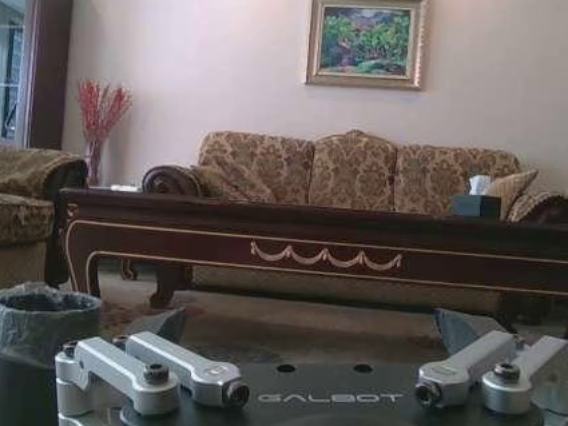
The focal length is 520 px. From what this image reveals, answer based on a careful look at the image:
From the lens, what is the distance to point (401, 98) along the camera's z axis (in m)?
3.637

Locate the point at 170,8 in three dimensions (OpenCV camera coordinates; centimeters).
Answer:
(-84.4, -152.3, 384.2)

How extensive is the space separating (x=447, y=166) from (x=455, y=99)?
599 millimetres

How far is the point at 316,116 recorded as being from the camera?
12.182ft

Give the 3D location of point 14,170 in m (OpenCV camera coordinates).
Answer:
(-1.221, -0.194, 2.356)

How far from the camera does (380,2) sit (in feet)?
11.941

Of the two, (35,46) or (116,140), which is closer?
(35,46)

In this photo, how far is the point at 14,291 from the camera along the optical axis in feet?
3.915

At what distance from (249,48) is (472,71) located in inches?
62.25

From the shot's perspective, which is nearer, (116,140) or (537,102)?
(537,102)

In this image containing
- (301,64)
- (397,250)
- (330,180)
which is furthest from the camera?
(301,64)

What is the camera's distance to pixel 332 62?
3.695 meters

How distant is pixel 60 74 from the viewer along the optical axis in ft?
12.633

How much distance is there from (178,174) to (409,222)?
5.335ft

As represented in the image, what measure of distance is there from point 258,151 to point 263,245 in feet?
6.257

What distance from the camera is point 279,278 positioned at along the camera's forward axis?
2741 mm

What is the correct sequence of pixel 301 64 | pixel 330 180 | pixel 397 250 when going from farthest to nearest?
1. pixel 301 64
2. pixel 330 180
3. pixel 397 250

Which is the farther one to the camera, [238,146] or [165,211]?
[238,146]

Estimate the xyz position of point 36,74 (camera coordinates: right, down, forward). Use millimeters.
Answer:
(-1706, -962, 3575)

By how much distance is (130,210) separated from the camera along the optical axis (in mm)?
1674

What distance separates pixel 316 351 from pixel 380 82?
7.699 ft

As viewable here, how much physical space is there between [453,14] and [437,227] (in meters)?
2.600

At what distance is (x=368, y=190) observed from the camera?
334.1 cm
